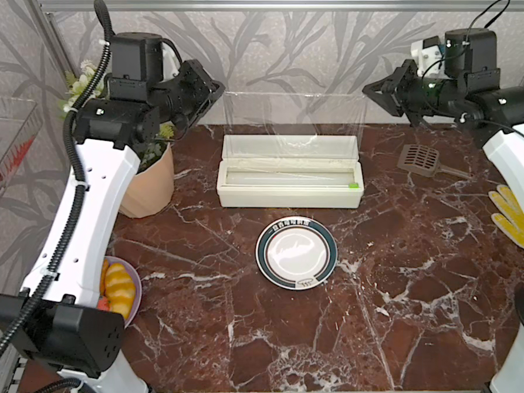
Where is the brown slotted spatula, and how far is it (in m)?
(422, 159), 1.128 m
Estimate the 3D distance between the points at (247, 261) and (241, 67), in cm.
49.9
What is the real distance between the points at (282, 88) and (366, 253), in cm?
49.2
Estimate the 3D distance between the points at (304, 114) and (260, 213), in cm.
35.0
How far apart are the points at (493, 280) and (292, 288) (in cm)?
44.0
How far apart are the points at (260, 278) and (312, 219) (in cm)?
18.6
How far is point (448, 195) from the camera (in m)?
1.086
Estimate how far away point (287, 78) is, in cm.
115.0
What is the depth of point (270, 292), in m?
0.921
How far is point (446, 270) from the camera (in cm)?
95.4
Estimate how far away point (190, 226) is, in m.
1.031
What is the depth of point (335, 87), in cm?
117.9
